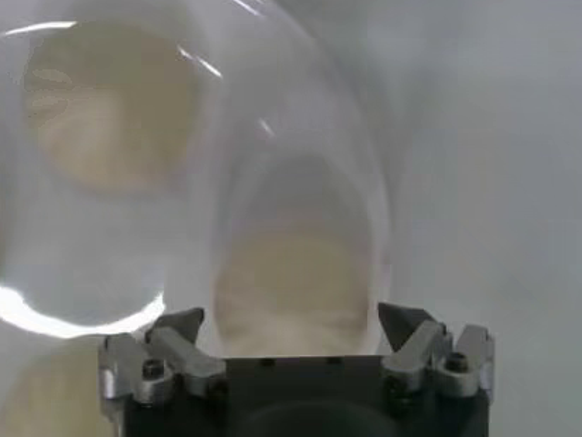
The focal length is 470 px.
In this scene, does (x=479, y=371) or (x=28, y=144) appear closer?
(x=479, y=371)

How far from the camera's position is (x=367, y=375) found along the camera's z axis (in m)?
0.155

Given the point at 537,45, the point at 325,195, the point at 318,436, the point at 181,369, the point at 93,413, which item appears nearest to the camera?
the point at 318,436

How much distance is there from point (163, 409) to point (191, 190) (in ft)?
0.434

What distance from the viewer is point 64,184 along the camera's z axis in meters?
0.234

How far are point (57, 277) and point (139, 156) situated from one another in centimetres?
7.6

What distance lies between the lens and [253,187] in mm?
255

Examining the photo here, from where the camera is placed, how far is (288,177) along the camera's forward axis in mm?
258

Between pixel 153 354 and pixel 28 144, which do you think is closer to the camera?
pixel 153 354

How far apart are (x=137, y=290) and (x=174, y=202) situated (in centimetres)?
5.0

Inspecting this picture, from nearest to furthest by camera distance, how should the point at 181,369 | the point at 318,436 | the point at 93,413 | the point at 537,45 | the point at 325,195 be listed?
the point at 318,436 < the point at 181,369 < the point at 93,413 < the point at 325,195 < the point at 537,45

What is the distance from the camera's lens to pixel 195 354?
0.525ft

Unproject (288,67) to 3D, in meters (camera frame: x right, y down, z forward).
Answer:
(-0.001, -0.080, 0.247)

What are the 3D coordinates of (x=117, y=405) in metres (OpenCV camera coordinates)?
(-0.055, 0.059, 0.146)

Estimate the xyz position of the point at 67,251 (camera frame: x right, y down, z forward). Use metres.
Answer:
(-0.115, 0.017, 0.236)

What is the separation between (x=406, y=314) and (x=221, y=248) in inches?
4.03

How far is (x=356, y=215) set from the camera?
26.5 cm

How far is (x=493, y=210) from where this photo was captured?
11.31 inches

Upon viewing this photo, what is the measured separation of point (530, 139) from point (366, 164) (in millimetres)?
111

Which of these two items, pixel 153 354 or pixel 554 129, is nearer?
pixel 153 354

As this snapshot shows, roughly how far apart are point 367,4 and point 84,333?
239 mm

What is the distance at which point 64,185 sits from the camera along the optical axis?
0.767 feet

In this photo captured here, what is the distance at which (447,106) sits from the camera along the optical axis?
0.914 ft
